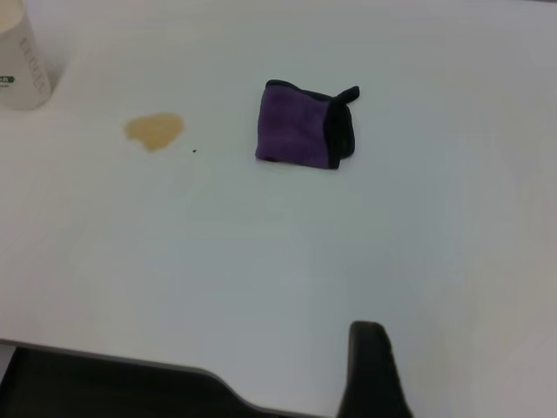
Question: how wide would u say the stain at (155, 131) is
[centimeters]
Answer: About 6.3 centimeters across.

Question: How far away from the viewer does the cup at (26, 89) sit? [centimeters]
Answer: Around 61.5 centimeters.

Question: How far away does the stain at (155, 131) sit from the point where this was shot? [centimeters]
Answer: It's 62.1 centimeters away.

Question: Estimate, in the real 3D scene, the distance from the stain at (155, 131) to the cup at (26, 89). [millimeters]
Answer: Roughly 153 millimeters in a straight line.

